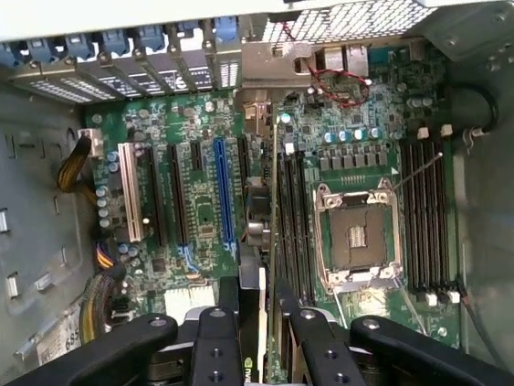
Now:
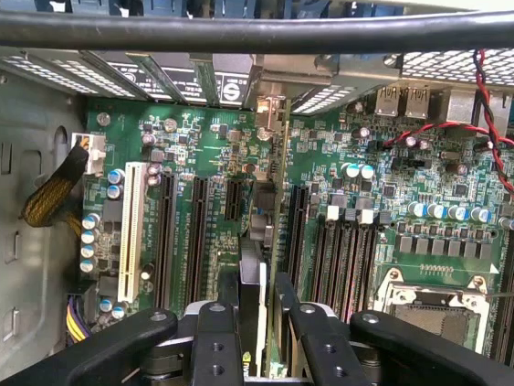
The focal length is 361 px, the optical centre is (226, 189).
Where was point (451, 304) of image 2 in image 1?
[368, 201]
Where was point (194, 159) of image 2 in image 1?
[165, 134]
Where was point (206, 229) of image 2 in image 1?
[183, 181]
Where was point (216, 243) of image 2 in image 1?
[192, 190]
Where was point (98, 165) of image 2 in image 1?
[99, 149]
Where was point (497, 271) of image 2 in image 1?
[397, 172]
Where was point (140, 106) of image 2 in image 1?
[120, 105]
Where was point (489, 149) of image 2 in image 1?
[369, 85]
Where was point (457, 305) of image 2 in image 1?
[373, 202]
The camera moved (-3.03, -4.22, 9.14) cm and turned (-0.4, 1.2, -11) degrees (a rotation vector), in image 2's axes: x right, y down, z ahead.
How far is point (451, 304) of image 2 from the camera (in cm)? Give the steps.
Match in image 1: (368, 201)
Lens distortion: small
Without the rotation = (368, 201) rotated by (0.4, -1.2, 11) degrees = (355, 224)
Shift in x = 355 - 451 = -96 px
Pixels from centre = 355 - 226 = 129 px
Depth = (focal length × move right - pixels from centre × move ahead) / shift = (361 × (-3.03) - 129 × 9.14) / (-96) = (-1093.83 - 1179.06) / (-96) = -2272.89 / (-96) = 23.7 cm
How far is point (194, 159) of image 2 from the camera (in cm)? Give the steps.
Match in image 1: (165, 134)
Lens distortion: small
Without the rotation = (165, 134) rotated by (0.4, -1.2, 11) degrees = (169, 120)
Shift in y = 120 - 159 = -39 px
Pixels from centre = 120 - 189 = -69 px
Depth = (focal length × move down - pixels from centre × move ahead) / shift = (361 × (-4.22) - (-69) × 9.14) / (-39) = (-1523.42 - (-630.66)) / (-39) = -892.76 / (-39) = 22.9 cm
